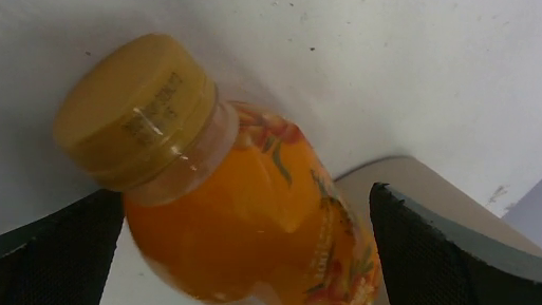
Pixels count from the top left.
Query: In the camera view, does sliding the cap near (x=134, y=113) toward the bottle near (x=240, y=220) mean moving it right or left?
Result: right
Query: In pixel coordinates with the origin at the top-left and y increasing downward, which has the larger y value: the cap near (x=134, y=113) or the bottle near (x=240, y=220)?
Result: the bottle
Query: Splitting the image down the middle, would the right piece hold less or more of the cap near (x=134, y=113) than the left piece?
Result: less
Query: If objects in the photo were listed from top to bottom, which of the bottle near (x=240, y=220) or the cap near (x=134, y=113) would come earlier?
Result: the cap
